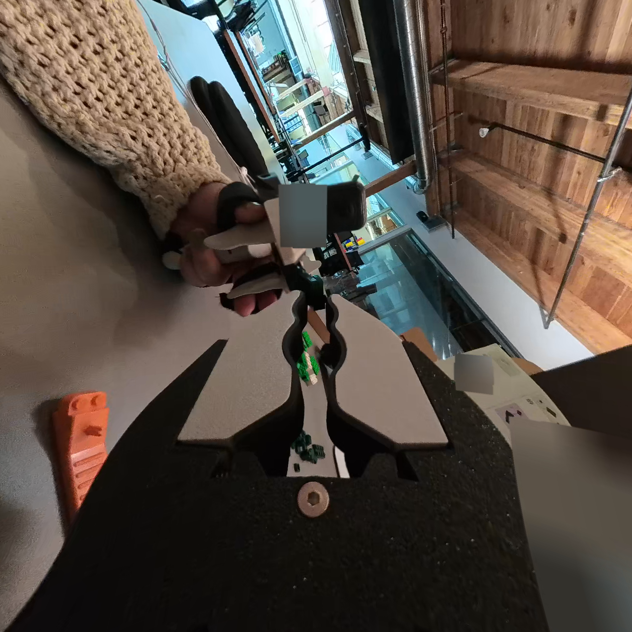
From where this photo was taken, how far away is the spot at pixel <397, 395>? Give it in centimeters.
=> Estimated at 7.5 cm.
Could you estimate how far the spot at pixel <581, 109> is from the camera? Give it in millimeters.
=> It's about 2187 mm away.
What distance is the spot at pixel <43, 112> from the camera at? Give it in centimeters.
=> Somewhere near 16.7 cm.
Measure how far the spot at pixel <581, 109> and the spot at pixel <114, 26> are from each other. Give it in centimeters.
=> It comes to 342.0 cm.
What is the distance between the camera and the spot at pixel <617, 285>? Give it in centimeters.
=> 300.3 cm or so.
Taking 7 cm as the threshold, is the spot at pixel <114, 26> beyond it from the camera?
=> yep
